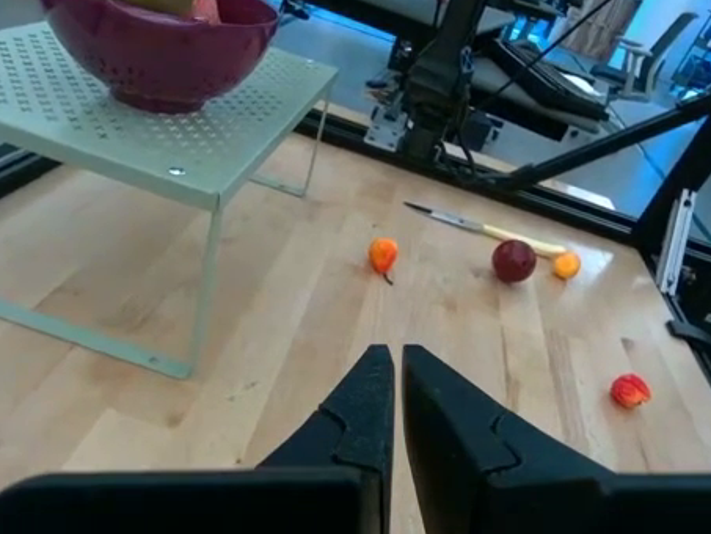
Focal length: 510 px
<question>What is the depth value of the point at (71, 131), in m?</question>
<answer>0.288 m</answer>
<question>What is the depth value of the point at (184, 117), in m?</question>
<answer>0.347 m</answer>
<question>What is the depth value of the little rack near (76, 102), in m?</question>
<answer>0.319 m</answer>
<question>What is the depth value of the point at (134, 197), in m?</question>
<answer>0.520 m</answer>
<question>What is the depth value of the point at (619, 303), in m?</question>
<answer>0.619 m</answer>
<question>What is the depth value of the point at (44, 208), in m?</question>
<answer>0.467 m</answer>
